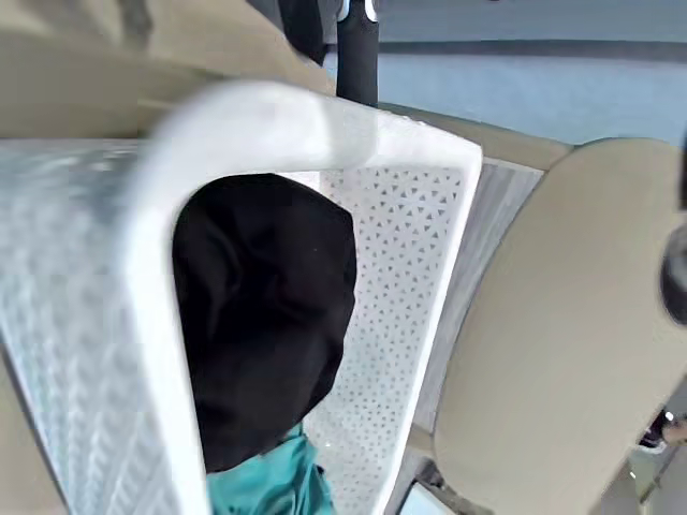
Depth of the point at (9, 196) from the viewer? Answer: 0.073 m from the camera.
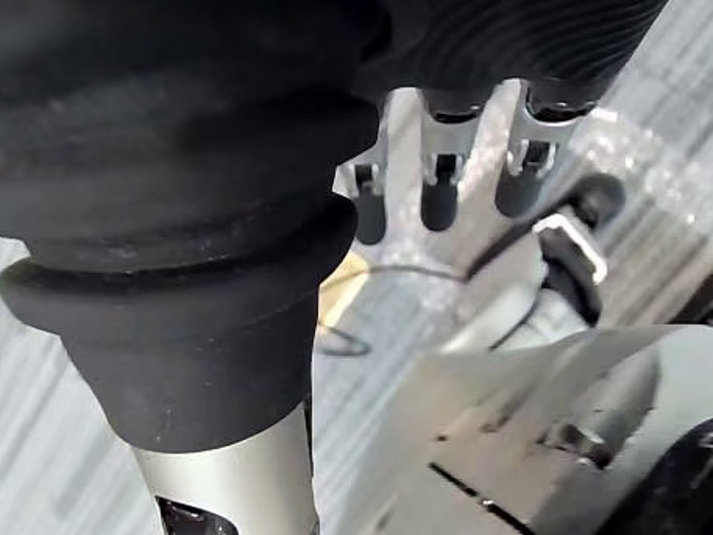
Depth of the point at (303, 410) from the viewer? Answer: 0.085 m from the camera.
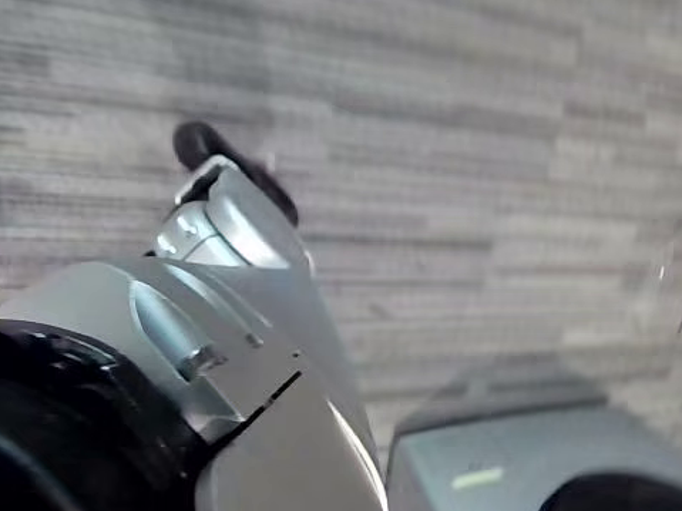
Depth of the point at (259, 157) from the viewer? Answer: 0.589 m from the camera.
